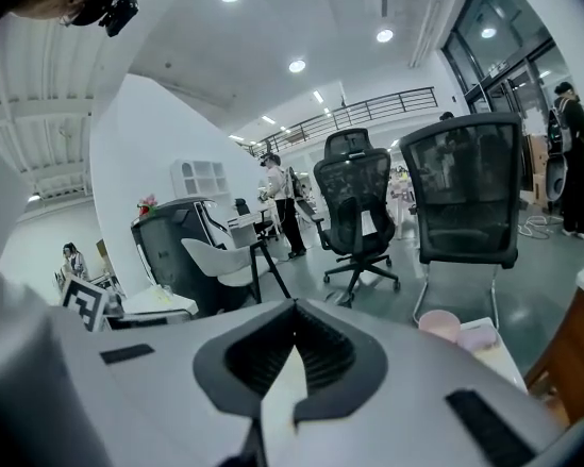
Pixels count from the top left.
Q: What depth does the camera see the surface at column 216, row 218 at? A rough figure will do.
A: 1.4 meters
Q: What's the depth to the surface at column 168, row 234? A rough figure will do.
A: 1.0 meters
Q: Estimate the distance between the camera and the surface at column 305, row 293. A rough figure will do.
A: 1.4 meters
Q: Relative to the camera, is the surface at column 397, row 180 nearer than the surface at column 277, row 266? Reply YES or NO.
A: YES
Q: Given the surface at column 247, row 92 and the surface at column 369, row 251, return the one closer to the camera.
A: the surface at column 369, row 251
Q: How far from the surface at column 369, row 251 is the surface at column 168, row 234? A rough figure will do.
A: 1.4 meters
